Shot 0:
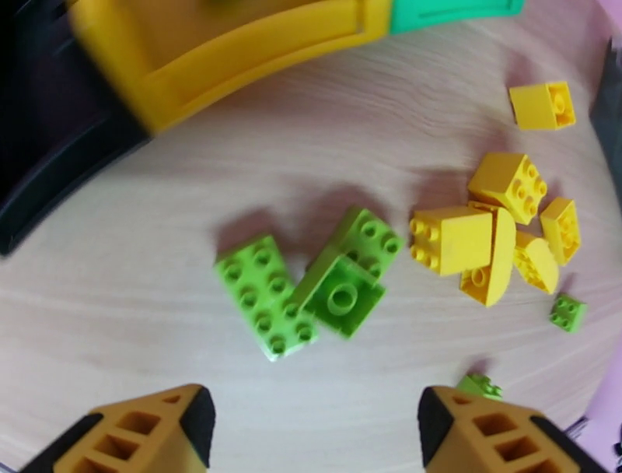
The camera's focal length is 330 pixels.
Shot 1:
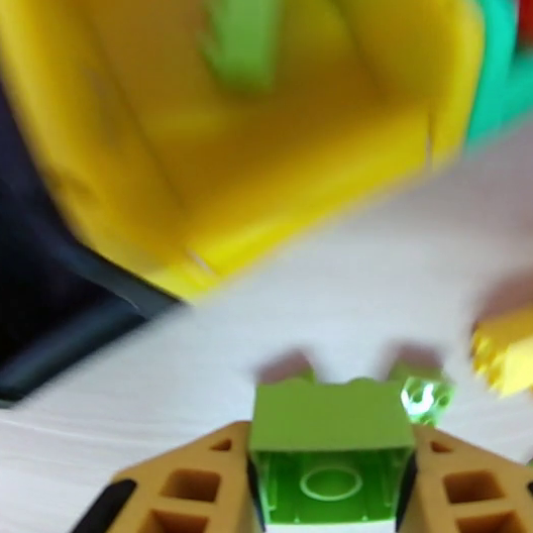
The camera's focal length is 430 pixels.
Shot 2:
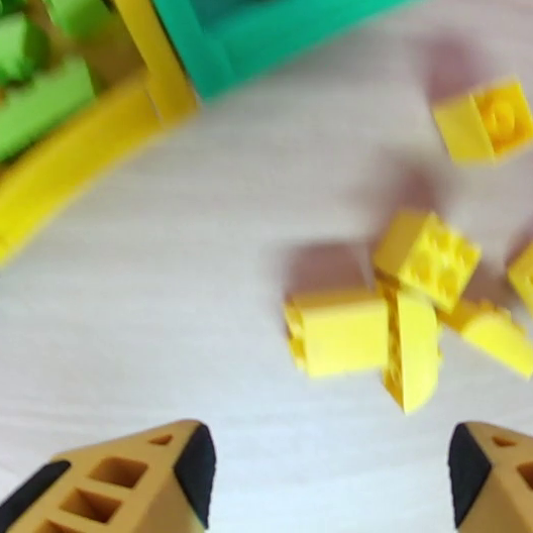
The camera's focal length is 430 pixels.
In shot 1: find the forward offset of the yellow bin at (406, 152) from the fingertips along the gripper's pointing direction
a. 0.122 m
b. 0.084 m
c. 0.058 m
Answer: b. 0.084 m
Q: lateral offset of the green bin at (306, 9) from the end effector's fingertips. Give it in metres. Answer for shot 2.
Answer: left by 0.010 m
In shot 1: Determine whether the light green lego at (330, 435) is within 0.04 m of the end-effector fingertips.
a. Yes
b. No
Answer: a. Yes
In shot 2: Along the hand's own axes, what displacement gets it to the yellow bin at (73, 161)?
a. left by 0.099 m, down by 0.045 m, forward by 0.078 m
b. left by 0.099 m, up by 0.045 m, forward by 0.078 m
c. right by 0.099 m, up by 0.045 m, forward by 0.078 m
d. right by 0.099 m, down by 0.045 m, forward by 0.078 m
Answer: b. left by 0.099 m, up by 0.045 m, forward by 0.078 m
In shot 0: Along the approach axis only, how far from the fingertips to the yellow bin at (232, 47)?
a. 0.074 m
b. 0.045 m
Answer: a. 0.074 m
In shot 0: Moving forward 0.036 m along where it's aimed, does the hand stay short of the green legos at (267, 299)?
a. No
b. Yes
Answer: b. Yes
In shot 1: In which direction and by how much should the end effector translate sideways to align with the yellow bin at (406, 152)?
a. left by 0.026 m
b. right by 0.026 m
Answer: b. right by 0.026 m
